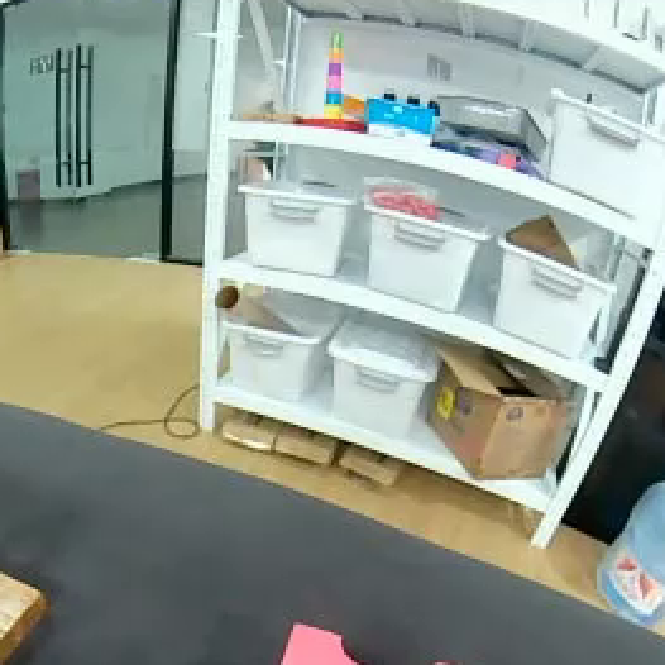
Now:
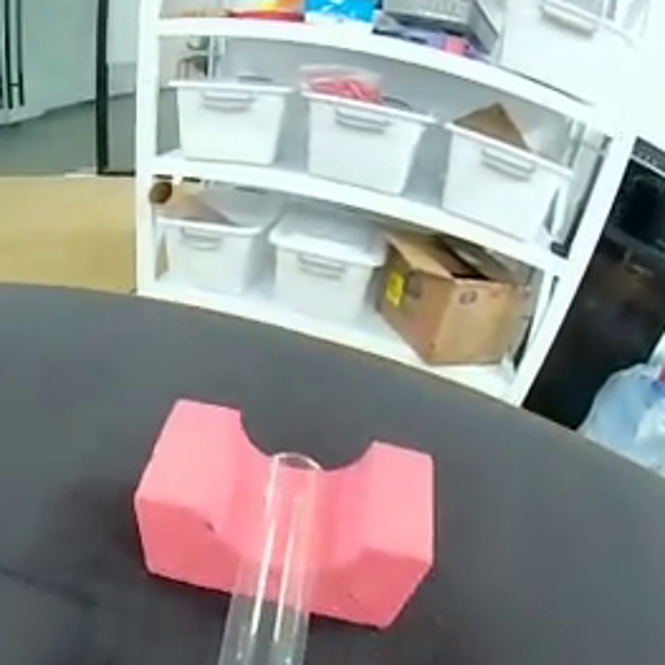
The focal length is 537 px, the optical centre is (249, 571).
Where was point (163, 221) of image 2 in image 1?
[227, 325]
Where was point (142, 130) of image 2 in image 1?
[211, 232]
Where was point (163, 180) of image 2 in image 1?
[229, 286]
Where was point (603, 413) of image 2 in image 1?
[638, 526]
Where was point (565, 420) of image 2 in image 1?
[602, 535]
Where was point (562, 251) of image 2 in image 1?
[604, 366]
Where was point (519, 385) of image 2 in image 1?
[561, 499]
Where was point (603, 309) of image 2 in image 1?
[642, 419]
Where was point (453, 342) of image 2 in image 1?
[499, 457]
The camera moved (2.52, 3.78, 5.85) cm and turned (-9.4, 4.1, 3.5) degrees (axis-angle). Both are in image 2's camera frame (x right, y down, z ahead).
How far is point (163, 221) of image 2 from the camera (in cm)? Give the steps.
Same point in image 1: (227, 325)
Lens distortion: too large to triangulate
Depth by eye ≈ 124.5 cm
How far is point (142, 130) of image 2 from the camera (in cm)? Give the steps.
Same point in image 1: (211, 232)
Lens distortion: too large to triangulate
Depth by eye ≈ 101.2 cm
